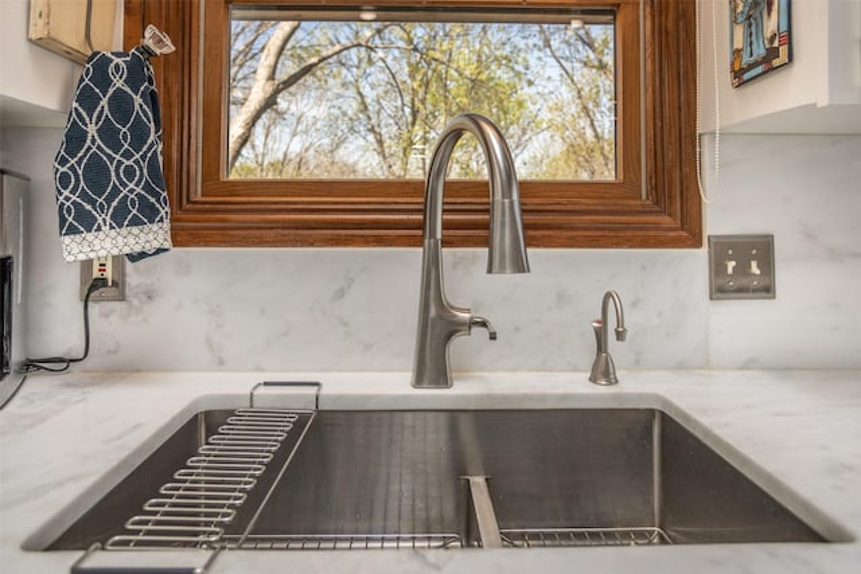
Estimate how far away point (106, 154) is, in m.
0.891
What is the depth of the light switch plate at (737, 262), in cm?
106.4
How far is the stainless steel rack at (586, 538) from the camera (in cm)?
85.4
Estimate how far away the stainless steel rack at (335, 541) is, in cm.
84.1
